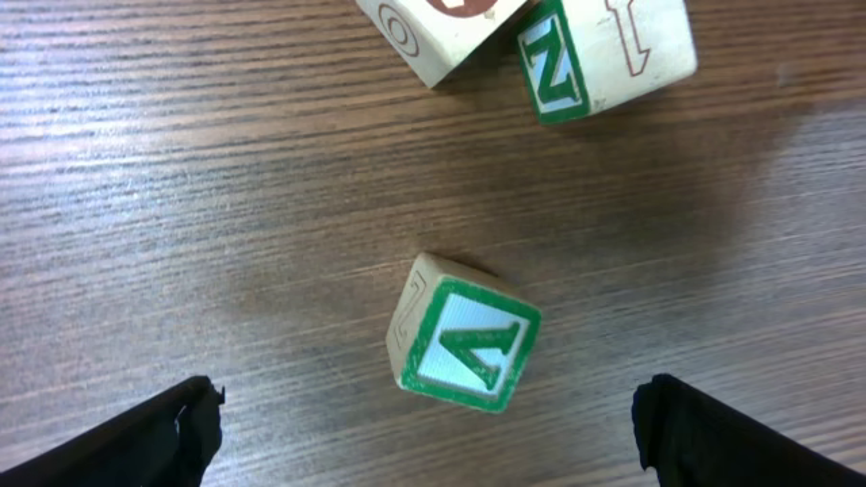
[request] Moving the circle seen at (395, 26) horizontally to reach the small green-printed cube seen at (605, 49): right or left?
[reply] right
[request] Quick check: if the gripper pushes 2 centimeters straight ahead, do the fingertips go beyond the circle? Write 1 for yes and 0 for no.
[reply] 0
